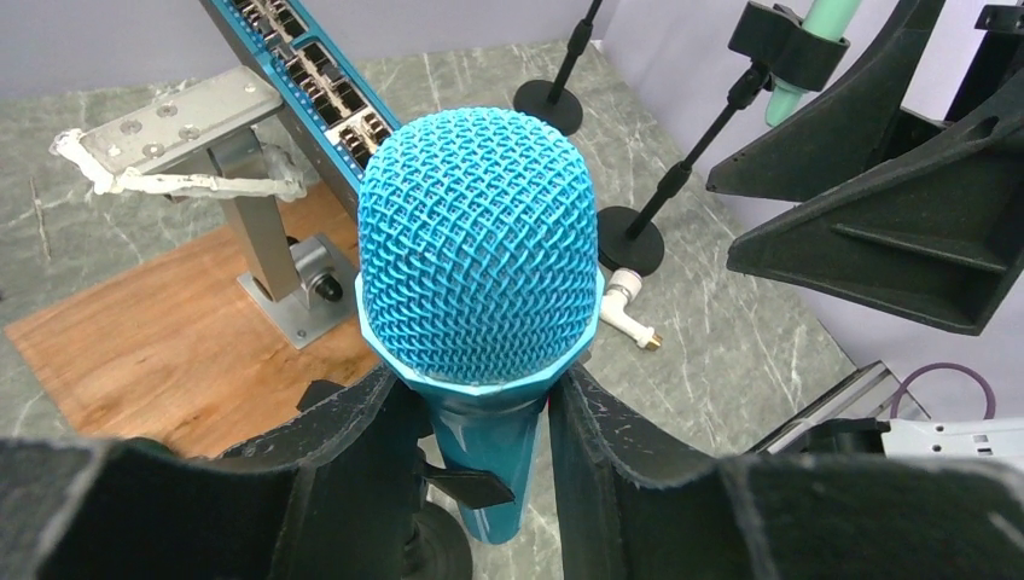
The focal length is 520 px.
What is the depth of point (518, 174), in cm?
8.6
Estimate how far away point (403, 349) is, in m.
0.10
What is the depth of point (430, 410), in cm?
12.5
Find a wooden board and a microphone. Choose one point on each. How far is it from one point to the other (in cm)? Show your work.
Wooden board: at (158, 355), depth ~ 46.0 cm
Microphone: at (481, 280), depth ~ 8.6 cm
Difference in the image plane ~ 31.4 cm
Depth difference = 46.0 - 8.6 = 37.4 cm
Distance = sqrt(difference in the image plane**2 + depth difference**2) = sqrt(31.4**2 + 37.4**2) = 48.8 cm
